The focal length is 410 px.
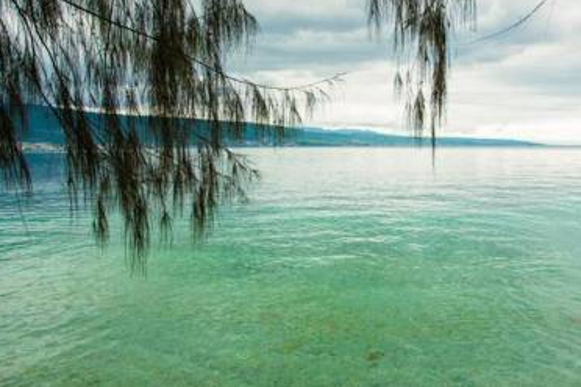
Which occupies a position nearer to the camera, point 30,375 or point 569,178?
point 30,375

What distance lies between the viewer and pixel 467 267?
941cm

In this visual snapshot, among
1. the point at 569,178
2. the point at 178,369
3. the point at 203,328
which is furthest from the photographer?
the point at 569,178

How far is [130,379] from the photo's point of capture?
5219mm

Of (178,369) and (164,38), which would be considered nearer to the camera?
(164,38)

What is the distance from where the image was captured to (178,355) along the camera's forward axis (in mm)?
5825

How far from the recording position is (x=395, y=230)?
1418 centimetres

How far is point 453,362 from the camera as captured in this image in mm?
5135

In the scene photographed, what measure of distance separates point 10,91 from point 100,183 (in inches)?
21.2

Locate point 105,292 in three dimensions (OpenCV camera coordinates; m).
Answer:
(-3.50, 1.95, 8.58)

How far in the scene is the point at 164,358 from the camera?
576 centimetres

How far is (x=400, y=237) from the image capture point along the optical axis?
42.3 ft

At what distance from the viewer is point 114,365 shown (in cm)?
559

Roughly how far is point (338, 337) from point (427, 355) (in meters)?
1.36

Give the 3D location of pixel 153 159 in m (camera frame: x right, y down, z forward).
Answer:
(-0.71, -0.17, 2.34)

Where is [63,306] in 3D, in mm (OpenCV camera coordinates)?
(-3917, 2022, 7903)

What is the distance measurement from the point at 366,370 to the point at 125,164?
4161mm

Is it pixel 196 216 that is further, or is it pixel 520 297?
pixel 520 297

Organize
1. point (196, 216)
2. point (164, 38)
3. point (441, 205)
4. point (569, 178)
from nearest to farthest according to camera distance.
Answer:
point (164, 38), point (196, 216), point (441, 205), point (569, 178)

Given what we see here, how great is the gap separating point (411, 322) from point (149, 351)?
394cm

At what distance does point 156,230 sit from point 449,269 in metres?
11.4

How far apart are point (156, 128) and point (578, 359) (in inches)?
230

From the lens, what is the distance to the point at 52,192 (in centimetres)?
2668
